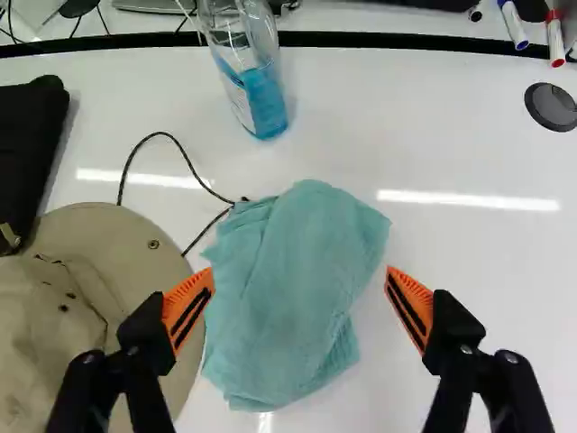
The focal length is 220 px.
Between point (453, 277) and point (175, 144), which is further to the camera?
point (175, 144)

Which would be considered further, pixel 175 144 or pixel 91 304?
pixel 175 144

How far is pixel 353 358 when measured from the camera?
233mm

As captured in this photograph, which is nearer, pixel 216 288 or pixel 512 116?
pixel 216 288

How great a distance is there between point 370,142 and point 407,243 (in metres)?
0.149

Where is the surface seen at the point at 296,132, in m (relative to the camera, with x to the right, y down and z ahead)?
(-0.001, -0.134, 0.311)

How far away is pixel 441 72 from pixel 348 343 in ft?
1.363

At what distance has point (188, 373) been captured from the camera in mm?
231

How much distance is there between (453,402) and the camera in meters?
0.082

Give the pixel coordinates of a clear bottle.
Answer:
(262,96)

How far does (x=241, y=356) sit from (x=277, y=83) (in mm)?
295

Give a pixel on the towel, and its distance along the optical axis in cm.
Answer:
[289,299], 22.7 cm

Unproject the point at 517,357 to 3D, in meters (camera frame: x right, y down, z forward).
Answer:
(0.104, 0.062, 0.097)

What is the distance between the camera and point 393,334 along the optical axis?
0.248 metres

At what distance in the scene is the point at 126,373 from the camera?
0.307ft

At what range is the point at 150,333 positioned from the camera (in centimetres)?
10.3

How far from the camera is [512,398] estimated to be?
8.3 centimetres

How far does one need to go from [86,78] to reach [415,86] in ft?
1.736

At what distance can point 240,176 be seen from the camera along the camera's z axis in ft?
0.972

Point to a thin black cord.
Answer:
(185, 155)
